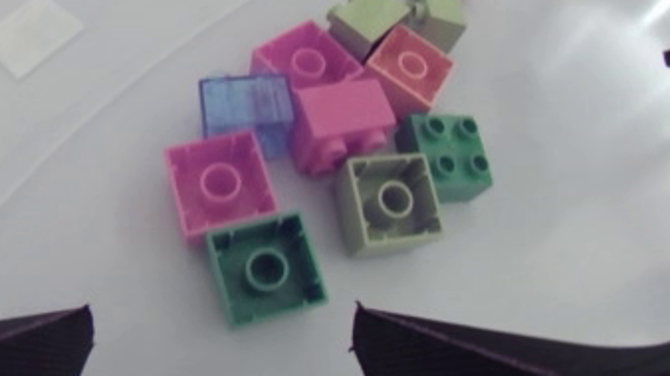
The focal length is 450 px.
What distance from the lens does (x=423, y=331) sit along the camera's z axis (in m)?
0.08

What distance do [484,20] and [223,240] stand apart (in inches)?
7.80

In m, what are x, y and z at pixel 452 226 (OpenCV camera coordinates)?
(0.050, 0.016, 0.185)

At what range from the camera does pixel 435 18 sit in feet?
0.61

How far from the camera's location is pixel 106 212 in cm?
14.8

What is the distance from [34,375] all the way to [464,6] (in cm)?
26.1

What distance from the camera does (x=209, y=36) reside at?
0.612ft

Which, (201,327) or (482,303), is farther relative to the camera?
(482,303)

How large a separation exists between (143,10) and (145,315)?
138mm

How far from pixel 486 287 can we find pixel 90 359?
156 mm

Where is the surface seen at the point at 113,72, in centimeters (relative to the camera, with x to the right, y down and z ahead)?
(-9.1, -5.0, 16.8)

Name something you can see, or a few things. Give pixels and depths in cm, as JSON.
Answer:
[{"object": "green brick", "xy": [264, 266], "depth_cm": 13.9}]

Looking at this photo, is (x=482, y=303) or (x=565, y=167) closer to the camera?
(x=482, y=303)

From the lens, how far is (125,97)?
0.544 feet

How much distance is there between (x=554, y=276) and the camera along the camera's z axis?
0.19 m

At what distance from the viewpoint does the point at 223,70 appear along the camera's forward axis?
0.18 metres

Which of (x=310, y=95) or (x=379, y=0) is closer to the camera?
(x=310, y=95)

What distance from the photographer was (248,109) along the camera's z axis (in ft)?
0.48
